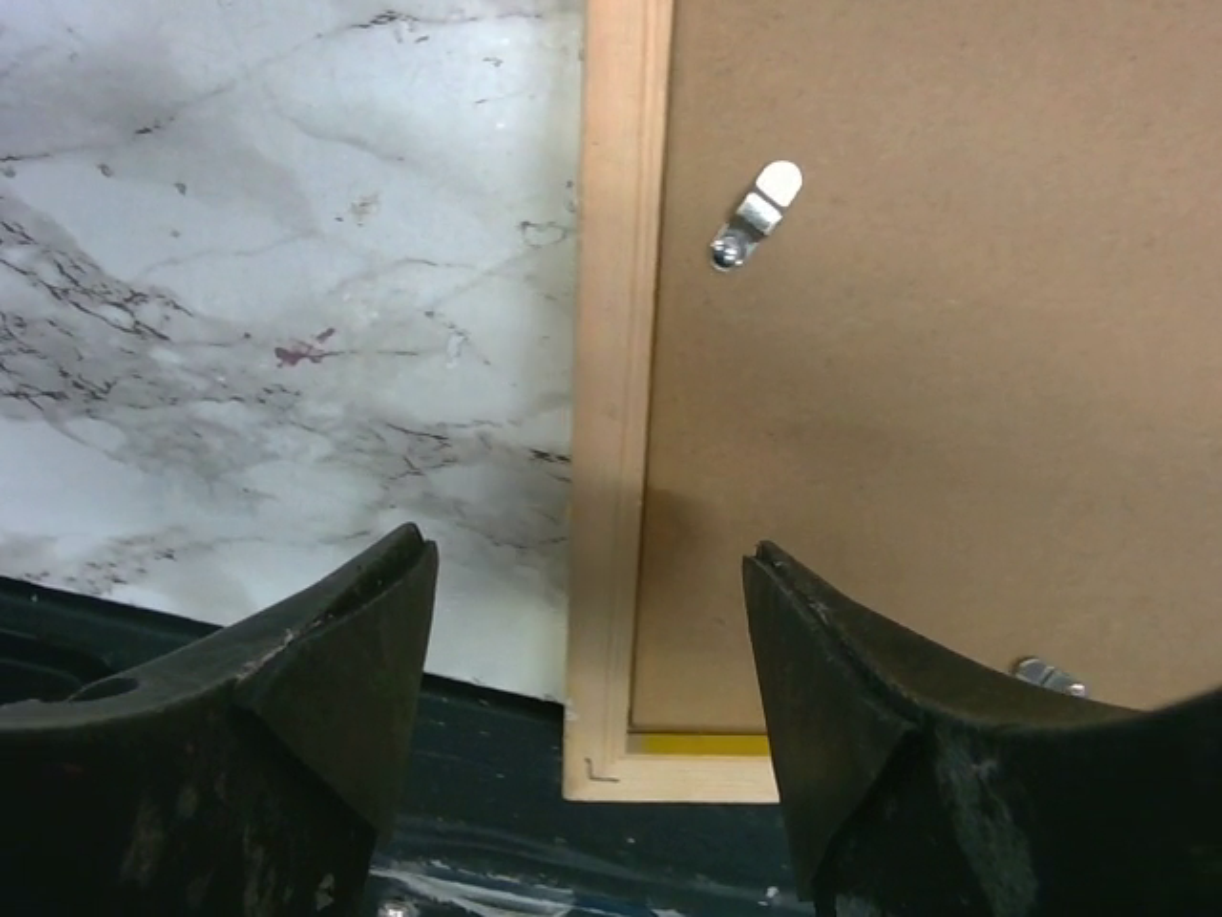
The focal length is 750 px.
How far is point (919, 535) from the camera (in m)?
0.17
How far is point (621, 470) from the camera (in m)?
0.16
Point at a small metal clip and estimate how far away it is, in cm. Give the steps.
Pixel: (766, 205)
Edges: (718, 270), (793, 164)
Size in the image = sqrt((793 - 718)^2 + (270 - 164)^2) = 130 px
True size ≈ 2.4 cm
Depth = focal length * true size / size in the image = 750 * 2.4 / 130 = 13.8 cm
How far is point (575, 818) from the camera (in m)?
0.21
